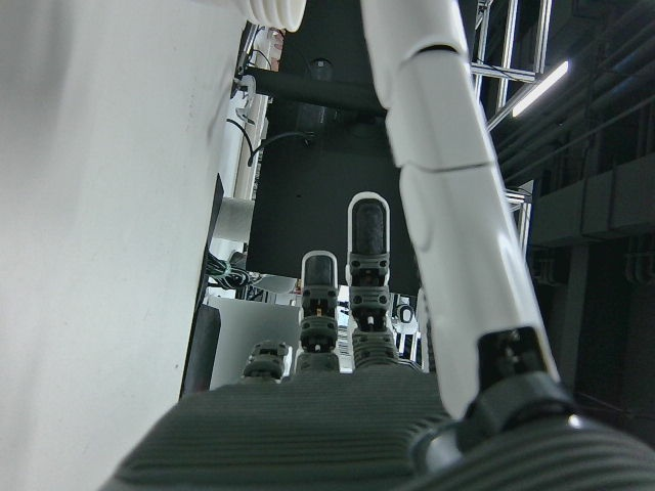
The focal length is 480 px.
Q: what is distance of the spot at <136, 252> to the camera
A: 38.2 centimeters
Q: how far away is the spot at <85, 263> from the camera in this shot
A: 30.6 centimeters
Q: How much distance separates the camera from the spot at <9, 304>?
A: 23.7 centimeters
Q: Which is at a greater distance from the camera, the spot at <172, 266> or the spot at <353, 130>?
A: The spot at <353, 130>
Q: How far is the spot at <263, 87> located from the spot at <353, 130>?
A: 16.3 centimeters
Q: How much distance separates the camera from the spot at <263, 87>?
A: 67.9 centimeters
